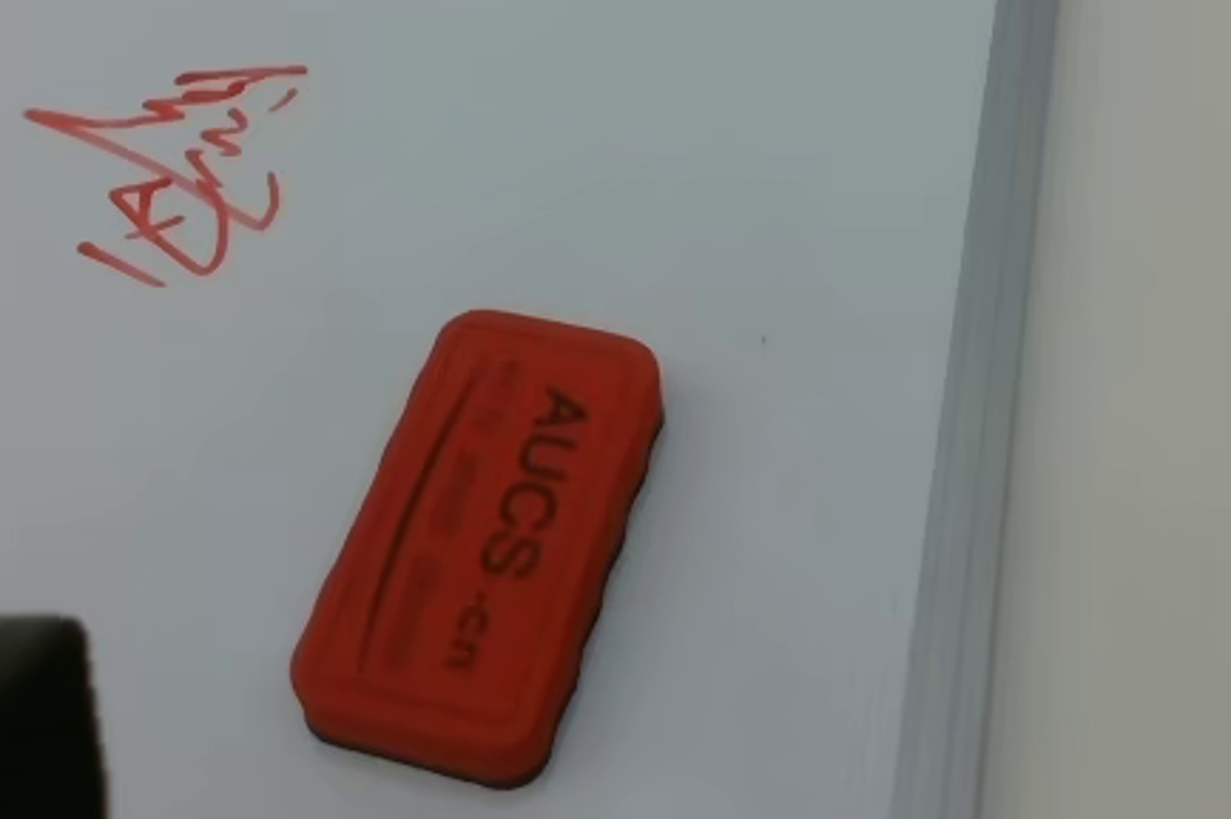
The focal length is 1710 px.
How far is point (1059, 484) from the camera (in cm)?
41.7
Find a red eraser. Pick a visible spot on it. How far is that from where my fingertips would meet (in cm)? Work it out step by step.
Where the fingertips would meet: pixel (712, 693), depth ~ 12.0 cm
Red eraser: pixel (484, 541), depth ~ 38.9 cm
Forward = object depth - fingertip depth = 38.9 - 12.0 = 26.9 cm
Right of the fingertips ~ -4.1 cm
Down from the fingertips ~ 3.5 cm
Straight-line distance = sqrt(forward**2 + right**2 + down**2) = sqrt(26.9**2 + (-4.1)**2 + 3.5**2) = 27.4 cm
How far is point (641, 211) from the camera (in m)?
0.479
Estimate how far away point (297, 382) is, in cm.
44.7
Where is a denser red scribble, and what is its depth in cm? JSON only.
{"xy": [171, 228], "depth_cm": 48.3}
